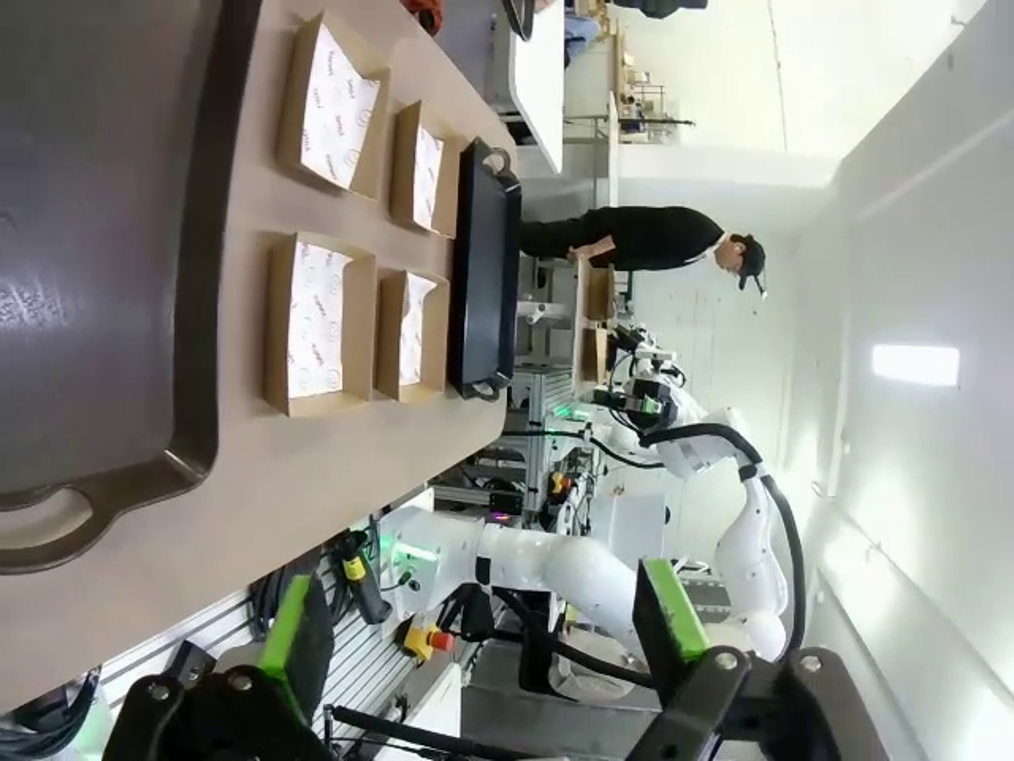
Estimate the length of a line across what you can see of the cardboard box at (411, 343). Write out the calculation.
Real size ≈ 15.5 cm
Edges: (409, 402), (415, 273)
Apparent size = √((415 − 409)² + (402 − 273)²) = 129 px
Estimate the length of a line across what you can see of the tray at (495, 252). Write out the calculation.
Real size ≈ 40.5 cm
Edges: (478, 396), (491, 149)
Apparent size = √((491 − 478)² + (396 − 149)²) = 247 px
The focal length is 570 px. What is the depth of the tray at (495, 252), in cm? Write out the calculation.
Depth = focal length × real size / apparent size = 570 × 40.5 / 247 = 93.5 cm
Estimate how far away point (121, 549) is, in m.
0.29
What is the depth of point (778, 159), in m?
3.60
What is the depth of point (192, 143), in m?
0.32
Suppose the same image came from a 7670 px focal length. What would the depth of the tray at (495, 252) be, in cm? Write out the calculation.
Depth = focal length × real size / apparent size = 7670 × 40.5 / 247 = 1257.6 cm
